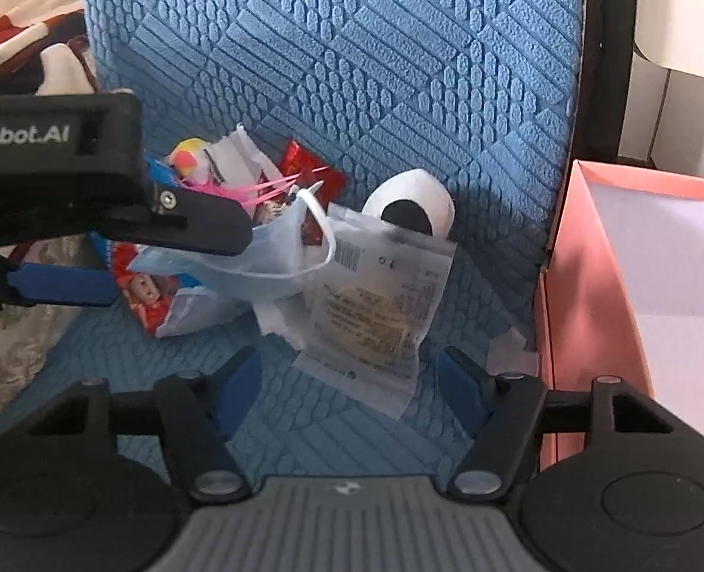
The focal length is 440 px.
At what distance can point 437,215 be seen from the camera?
260mm

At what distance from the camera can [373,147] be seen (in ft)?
0.964

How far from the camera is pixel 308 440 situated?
0.257m

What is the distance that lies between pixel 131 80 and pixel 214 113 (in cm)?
8.1

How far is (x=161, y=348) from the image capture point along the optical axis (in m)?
0.297

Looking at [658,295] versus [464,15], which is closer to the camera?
[464,15]

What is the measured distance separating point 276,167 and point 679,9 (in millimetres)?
290

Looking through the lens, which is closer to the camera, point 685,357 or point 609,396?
point 609,396

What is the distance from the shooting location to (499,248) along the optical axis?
29.4cm

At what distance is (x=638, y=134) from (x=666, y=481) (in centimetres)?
126.5

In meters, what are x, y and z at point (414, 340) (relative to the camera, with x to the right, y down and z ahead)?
(0.035, 0.031, 0.250)

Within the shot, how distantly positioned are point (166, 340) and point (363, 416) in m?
0.152

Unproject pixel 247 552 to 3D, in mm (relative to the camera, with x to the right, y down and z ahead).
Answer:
(-12, 32, 45)

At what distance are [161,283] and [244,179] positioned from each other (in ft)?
0.315

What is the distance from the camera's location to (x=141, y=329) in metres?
0.306

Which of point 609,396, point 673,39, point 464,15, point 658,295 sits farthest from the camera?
point 658,295

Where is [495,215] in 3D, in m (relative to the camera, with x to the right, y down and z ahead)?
(0.097, -0.047, 0.286)

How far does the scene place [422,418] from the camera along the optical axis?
0.260 m

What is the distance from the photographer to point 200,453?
6.5 centimetres

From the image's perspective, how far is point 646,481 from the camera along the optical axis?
0.051 meters

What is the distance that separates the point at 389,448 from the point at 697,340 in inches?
9.74

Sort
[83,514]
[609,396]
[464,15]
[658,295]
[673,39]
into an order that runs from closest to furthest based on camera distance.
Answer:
[83,514], [609,396], [673,39], [464,15], [658,295]

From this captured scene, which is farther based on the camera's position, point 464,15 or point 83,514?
point 464,15
